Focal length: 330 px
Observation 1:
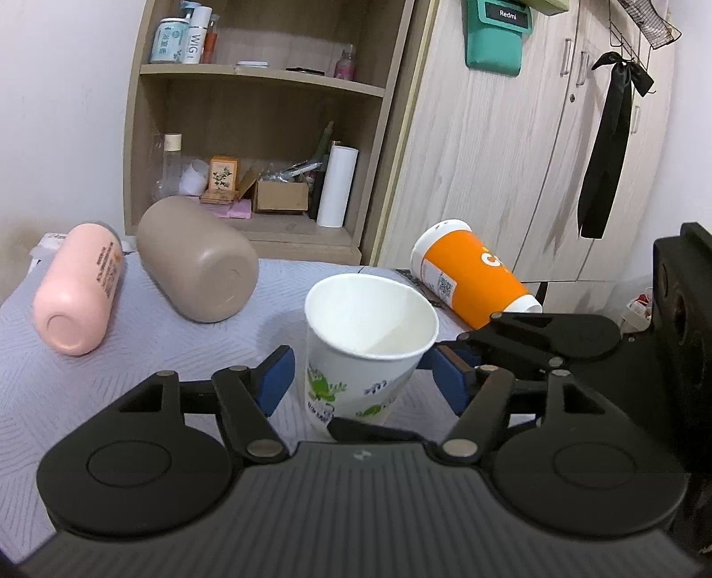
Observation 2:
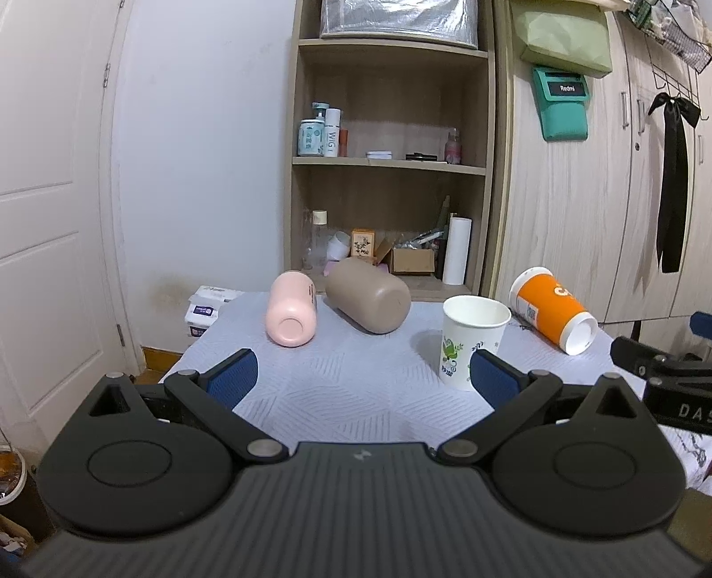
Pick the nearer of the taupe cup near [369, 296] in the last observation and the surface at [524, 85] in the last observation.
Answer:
Measured from the camera, the closer of the taupe cup near [369, 296] in the last observation and the surface at [524, 85] in the last observation is the taupe cup near [369, 296] in the last observation.
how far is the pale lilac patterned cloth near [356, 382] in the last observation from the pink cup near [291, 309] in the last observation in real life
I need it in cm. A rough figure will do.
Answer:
Straight-line distance, the pink cup near [291, 309] in the last observation to the pale lilac patterned cloth near [356, 382] in the last observation: 11 cm.
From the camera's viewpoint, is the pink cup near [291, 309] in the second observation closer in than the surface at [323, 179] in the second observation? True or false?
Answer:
true
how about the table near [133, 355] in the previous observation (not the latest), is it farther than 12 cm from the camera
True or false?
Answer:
true
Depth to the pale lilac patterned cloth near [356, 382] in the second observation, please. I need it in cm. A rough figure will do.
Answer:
The camera sees the pale lilac patterned cloth near [356, 382] in the second observation at a depth of 31 cm.
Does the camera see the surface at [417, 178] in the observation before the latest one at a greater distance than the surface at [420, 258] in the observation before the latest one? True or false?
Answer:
true
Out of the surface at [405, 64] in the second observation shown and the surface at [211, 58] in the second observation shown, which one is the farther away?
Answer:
Between the surface at [405, 64] in the second observation shown and the surface at [211, 58] in the second observation shown, the one lying at greater depth is the surface at [211, 58] in the second observation shown.
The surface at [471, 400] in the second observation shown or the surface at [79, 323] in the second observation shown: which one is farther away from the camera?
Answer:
Seen from the camera, of the surface at [471, 400] in the second observation shown and the surface at [79, 323] in the second observation shown the further one is the surface at [79, 323] in the second observation shown.
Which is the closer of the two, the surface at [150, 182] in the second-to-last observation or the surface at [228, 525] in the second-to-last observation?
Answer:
In the comparison between the surface at [150, 182] in the second-to-last observation and the surface at [228, 525] in the second-to-last observation, the closer to the camera is the surface at [228, 525] in the second-to-last observation.
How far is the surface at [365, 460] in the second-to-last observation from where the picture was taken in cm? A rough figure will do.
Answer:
The estimated depth of the surface at [365, 460] in the second-to-last observation from the camera is 6 cm.
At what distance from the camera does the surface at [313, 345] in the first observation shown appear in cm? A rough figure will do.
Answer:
Relative to the camera, the surface at [313, 345] in the first observation shown sits at a depth of 14 cm.
